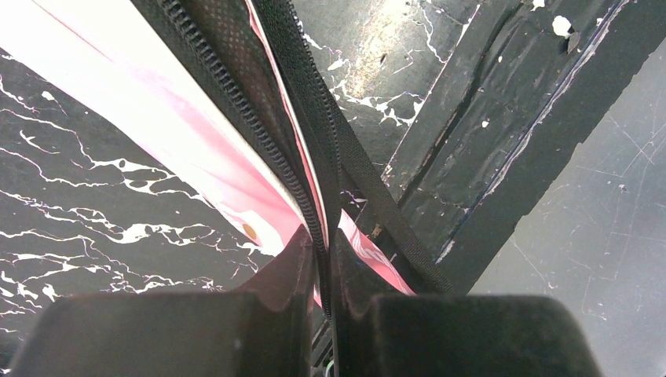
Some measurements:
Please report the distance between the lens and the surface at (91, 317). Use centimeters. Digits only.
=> 3.3
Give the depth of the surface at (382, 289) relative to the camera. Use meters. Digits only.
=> 0.081
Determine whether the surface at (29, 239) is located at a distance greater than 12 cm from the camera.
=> Yes
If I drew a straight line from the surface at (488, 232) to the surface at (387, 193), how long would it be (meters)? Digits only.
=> 0.116
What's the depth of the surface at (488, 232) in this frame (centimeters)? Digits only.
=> 33.5
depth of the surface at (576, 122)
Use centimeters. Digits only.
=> 29.8
